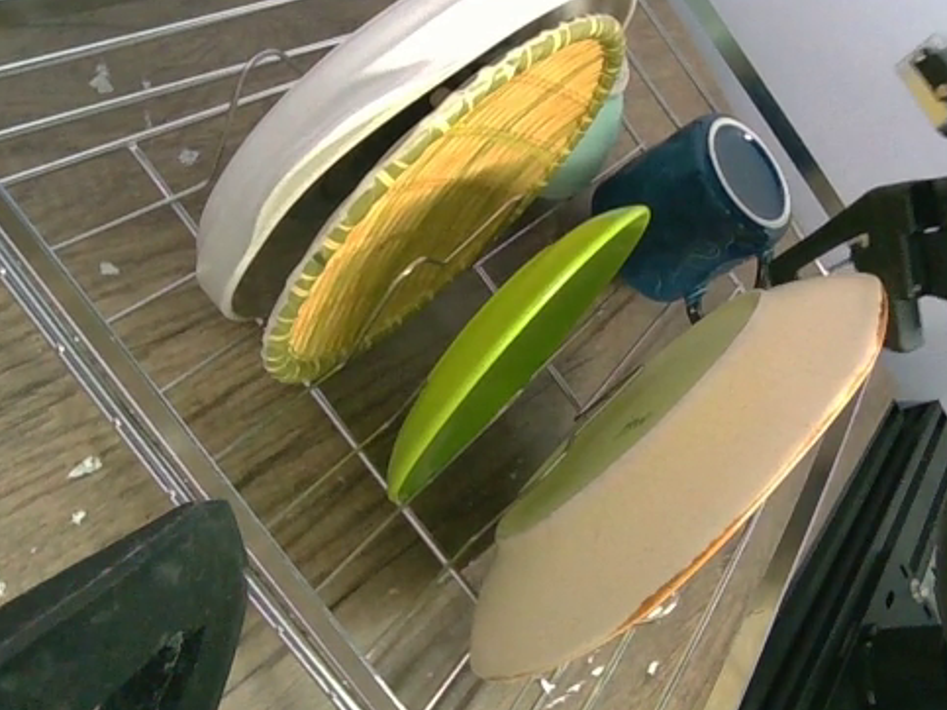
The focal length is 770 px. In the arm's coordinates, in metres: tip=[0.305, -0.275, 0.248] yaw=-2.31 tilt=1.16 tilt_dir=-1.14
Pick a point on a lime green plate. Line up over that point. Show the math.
Lime green plate: at (526, 320)
Where the gripper would land: (109, 675)
Offset right in the image ≈ 0.059 m
Offset up in the image ≈ 0.091 m
Image right, in the arm's axes = (cos(yaw), sin(yaw)) = (cos(-2.31), sin(-2.31)) = (-0.674, -0.739)
Image up, in the arm's axes = (-sin(yaw), cos(yaw)) = (0.739, -0.674)
Move = offset right * image right + offset up * image up = 0.059 * (-0.674, -0.739) + 0.091 * (0.739, -0.674) = (0.027, -0.105) m
Target = tip + move = (0.305, -0.275) + (0.027, -0.105) = (0.332, -0.380) m
Length of the move = sqrt(0.027^2 + (-0.105)^2) = 0.108 m
Lined up to begin with (within 0.02 m)? 0.108 >= 0.02, so no
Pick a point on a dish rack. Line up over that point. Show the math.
Dish rack: at (138, 144)
Where the gripper would land: (109, 675)
Offset right in the image ≈ -0.048 m (as if seen from straight overhead; perspective puts the point's pixel right of the landing spot)
Offset up in the image ≈ 0.195 m
Image right, in the arm's axes = (cos(yaw), sin(yaw)) = (cos(-2.31), sin(-2.31)) = (-0.674, -0.739)
Image up, in the arm's axes = (-sin(yaw), cos(yaw)) = (0.739, -0.674)
Move = offset right * image right + offset up * image up = -0.048 * (-0.674, -0.739) + 0.195 * (0.739, -0.674) = (0.176, -0.096) m
Target = tip + move = (0.305, -0.275) + (0.176, -0.096) = (0.481, -0.371) m
Length of the move = sqrt(0.176^2 + (-0.096)^2) = 0.200 m
Lined up to begin with (within 0.02 m)? 0.200 >= 0.02, so no
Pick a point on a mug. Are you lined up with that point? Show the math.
Mug: at (714, 189)
Where the gripper would land: (109, 675)
Offset right in the image ≈ 0.192 m
Offset up in the image ≈ 0.225 m
Image right, in the arm's axes = (cos(yaw), sin(yaw)) = (cos(-2.31), sin(-2.31)) = (-0.674, -0.739)
Image up, in the arm's axes = (-sin(yaw), cos(yaw)) = (0.739, -0.674)
Move = offset right * image right + offset up * image up = 0.192 * (-0.674, -0.739) + 0.225 * (0.739, -0.674) = (0.037, -0.294) m
Target = tip + move = (0.305, -0.275) + (0.037, -0.294) = (0.342, -0.569) m
Length of the move = sqrt(0.037^2 + (-0.294)^2) = 0.296 m
Lined up (within 0.02 m)? 0.296 >= 0.02, so no
